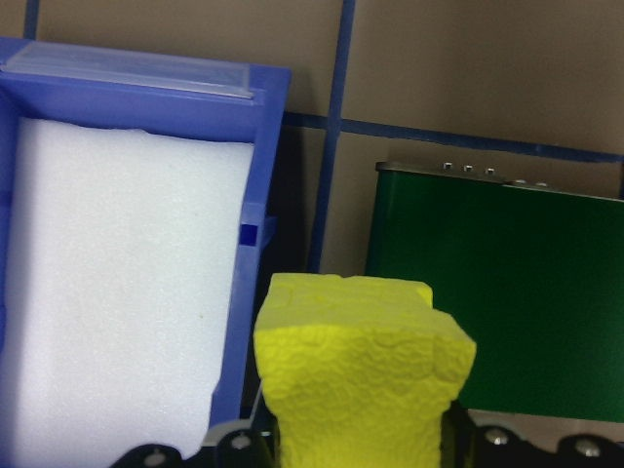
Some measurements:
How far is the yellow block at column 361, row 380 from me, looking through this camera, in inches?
5.2 inches

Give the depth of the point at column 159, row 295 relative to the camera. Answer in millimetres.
326 millimetres

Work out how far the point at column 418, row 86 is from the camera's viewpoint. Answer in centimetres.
35.1 centimetres

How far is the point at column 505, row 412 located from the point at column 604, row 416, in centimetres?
6.6 centimetres

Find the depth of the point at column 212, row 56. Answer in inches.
13.7 inches

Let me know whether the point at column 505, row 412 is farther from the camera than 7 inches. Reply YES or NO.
YES

